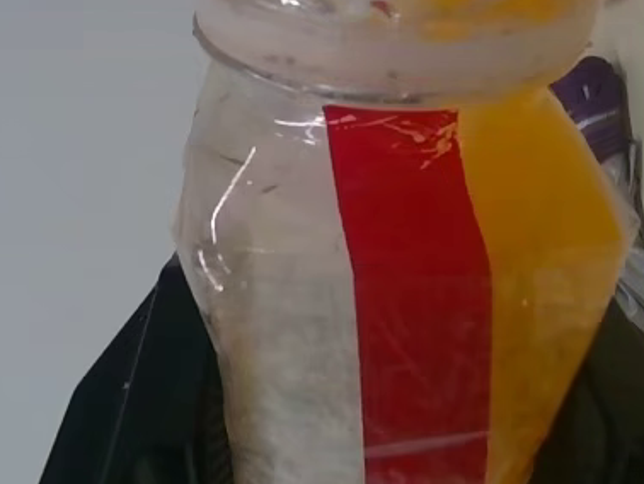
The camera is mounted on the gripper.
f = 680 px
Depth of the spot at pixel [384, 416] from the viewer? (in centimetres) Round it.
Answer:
7 cm
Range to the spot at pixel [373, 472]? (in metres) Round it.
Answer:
0.07 m
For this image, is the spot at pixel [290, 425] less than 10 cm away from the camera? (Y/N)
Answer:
Y
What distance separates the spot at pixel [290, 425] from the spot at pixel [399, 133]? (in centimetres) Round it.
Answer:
3 cm
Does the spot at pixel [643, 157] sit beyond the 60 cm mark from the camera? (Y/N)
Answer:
N
